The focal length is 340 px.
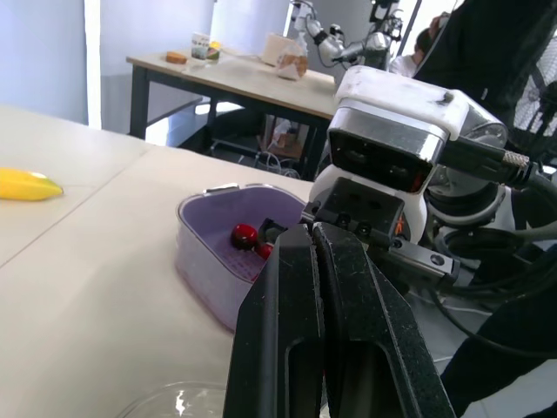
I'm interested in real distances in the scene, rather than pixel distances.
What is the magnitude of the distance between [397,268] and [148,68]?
115.4 cm

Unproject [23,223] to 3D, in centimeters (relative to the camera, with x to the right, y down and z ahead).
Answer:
(-27.3, 1.3, 36.1)

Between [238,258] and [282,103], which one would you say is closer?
[238,258]

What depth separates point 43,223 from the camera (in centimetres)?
36.8

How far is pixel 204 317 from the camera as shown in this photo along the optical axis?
12.15 inches

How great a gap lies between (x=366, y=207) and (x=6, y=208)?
410 mm

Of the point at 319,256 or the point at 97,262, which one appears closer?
the point at 319,256

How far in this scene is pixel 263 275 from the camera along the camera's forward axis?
0.071 meters

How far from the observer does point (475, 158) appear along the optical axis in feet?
0.477

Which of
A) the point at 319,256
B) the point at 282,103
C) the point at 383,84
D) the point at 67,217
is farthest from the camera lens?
the point at 282,103

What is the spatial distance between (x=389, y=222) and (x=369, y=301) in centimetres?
8.6

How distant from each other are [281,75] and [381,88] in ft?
4.777

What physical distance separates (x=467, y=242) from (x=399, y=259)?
0.648 ft

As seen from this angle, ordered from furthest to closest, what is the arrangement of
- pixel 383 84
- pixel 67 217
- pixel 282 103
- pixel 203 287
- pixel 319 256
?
pixel 282 103
pixel 67 217
pixel 203 287
pixel 383 84
pixel 319 256

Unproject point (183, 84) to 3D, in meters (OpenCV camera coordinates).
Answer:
(-0.311, -0.410, 1.099)

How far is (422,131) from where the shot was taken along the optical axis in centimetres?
11.3

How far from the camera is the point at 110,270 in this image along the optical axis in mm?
330

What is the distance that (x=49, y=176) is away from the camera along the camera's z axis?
44.7 centimetres

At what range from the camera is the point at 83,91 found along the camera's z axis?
1063mm

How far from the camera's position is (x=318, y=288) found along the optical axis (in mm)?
65

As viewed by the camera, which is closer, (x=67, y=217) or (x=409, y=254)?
(x=409, y=254)

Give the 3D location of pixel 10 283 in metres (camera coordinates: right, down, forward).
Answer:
(-0.232, 0.062, 0.291)

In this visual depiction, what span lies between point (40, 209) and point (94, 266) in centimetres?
12.4
